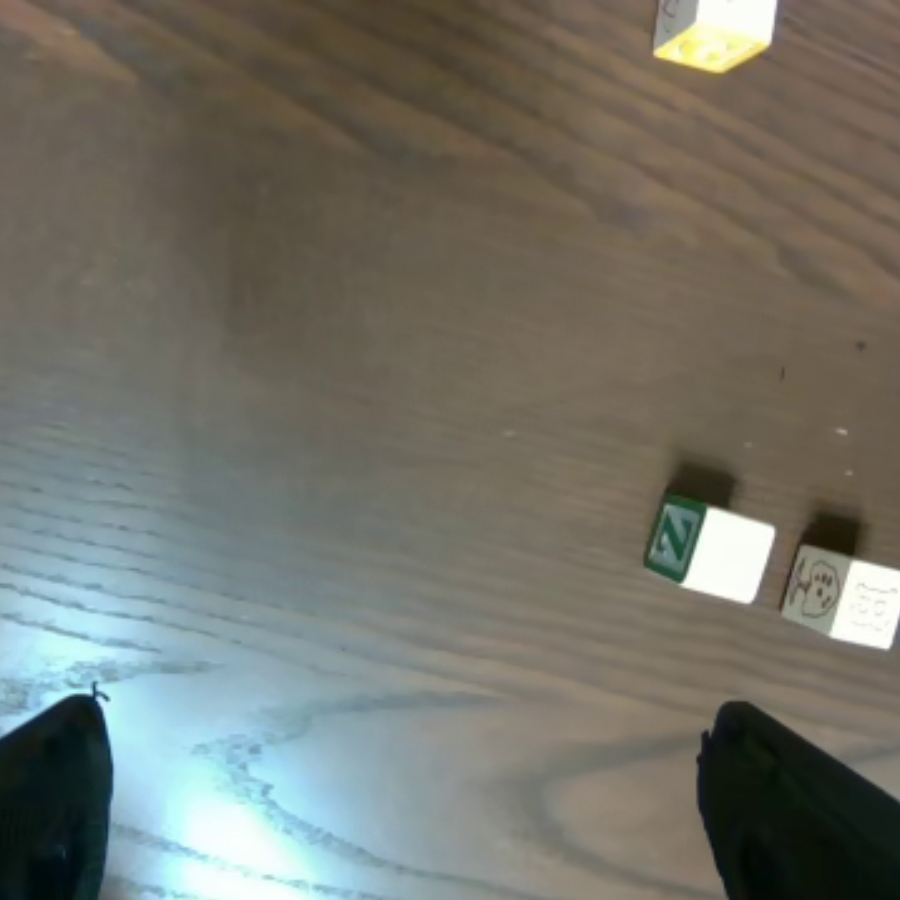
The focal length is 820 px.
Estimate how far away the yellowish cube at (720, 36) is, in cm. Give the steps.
True size: about 3.7 cm
Edge pixels: (657, 36), (770, 36)
Apparent size = 770 - 657 = 113 px
Depth = focal length * true size / apparent size = 820 * 3.7 / 113 = 26.8 cm
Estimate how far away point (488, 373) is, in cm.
29.4
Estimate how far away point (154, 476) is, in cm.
27.0
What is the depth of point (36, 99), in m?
0.250
